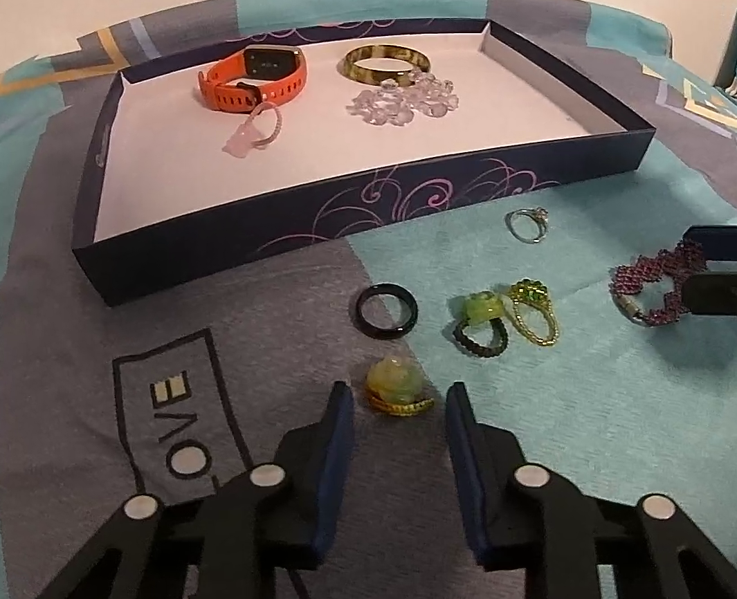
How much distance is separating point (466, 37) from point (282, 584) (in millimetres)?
377

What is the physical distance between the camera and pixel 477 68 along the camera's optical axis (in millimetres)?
289

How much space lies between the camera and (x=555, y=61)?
253 millimetres

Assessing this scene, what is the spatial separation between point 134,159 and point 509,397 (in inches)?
8.74

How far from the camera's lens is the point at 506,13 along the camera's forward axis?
37.1cm

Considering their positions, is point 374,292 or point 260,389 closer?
point 260,389

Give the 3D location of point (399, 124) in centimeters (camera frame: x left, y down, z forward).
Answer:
(-1.7, -9.9, 22.6)

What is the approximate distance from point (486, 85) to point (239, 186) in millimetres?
194

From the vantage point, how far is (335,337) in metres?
0.146

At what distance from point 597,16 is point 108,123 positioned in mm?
557

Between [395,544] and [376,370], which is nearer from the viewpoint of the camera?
[395,544]

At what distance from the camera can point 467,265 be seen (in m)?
0.167

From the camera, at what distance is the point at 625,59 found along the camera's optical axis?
0.364 meters

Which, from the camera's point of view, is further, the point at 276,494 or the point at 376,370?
the point at 376,370

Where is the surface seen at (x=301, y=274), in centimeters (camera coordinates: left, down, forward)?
(2.6, -0.9, 16.2)

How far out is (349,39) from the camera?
10.85 inches

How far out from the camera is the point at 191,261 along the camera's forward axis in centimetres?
15.0

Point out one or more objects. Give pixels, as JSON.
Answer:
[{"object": "mottled bangle", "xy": [385, 63]}, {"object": "black ring", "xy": [385, 312]}, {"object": "pink ring", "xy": [254, 134]}, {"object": "yellow-green stone ring", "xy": [396, 389]}, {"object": "gold ring", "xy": [531, 306]}, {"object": "silver ring", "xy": [526, 225]}]
